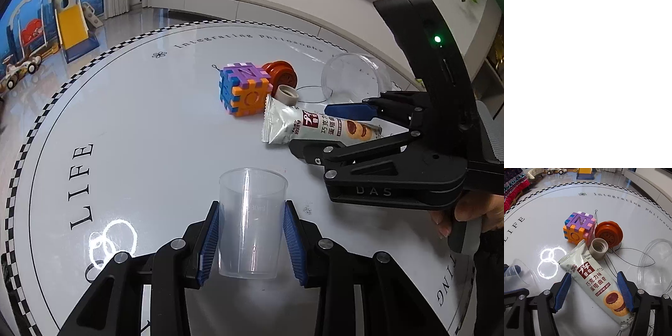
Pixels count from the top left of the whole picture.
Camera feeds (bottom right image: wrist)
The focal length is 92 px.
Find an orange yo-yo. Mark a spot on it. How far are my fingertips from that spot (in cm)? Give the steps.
Where the fingertips would meet: pixel (595, 276), depth ≈ 12.9 cm
Orange yo-yo: pixel (609, 234), depth ≈ 13.1 cm
Forward = object depth - fingertip depth = 13.1 - 12.9 = 0.2 cm
Right of the fingertips ≈ 2.0 cm
Down from the fingertips ≈ -6.0 cm
Total distance = √(forward² + right² + down²) = √(0.2² + 2.0² + (-6.0)²) = 6.3 cm
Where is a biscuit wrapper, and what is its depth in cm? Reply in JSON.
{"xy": [598, 283], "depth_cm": 9.9}
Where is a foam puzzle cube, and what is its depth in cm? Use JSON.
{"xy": [579, 228], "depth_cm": 12.1}
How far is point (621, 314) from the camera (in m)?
0.080
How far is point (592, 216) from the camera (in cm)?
13.7
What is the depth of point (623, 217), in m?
0.210
